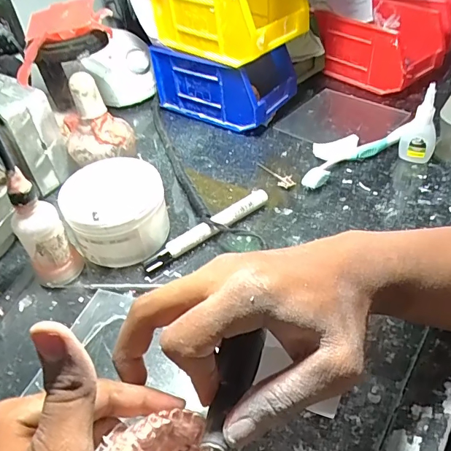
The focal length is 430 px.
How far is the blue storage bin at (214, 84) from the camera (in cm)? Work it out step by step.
Opposite edges: (156, 86), (297, 87)
True size: about 19.0 cm
Size in pixels = sqrt((297 - 156)^2 + (87 - 86)^2) = 141 px
Distance = focal length * true size / size in pixels = 430 * 19.0 / 141 = 57.9 cm
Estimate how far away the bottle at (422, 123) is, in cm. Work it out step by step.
Opposite edges: (435, 83), (399, 157)
True size: about 8.8 cm
Size in pixels = sqrt((435 - 399)^2 + (157 - 83)^2) = 82 px
Distance = focal length * true size / size in pixels = 430 * 8.8 / 82 = 46.1 cm
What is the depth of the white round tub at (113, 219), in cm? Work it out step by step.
Opposite edges: (60, 213), (168, 213)
True size: about 10.3 cm
Size in pixels = 168 - 60 = 108 px
Distance = focal length * true size / size in pixels = 430 * 10.3 / 108 = 41.0 cm
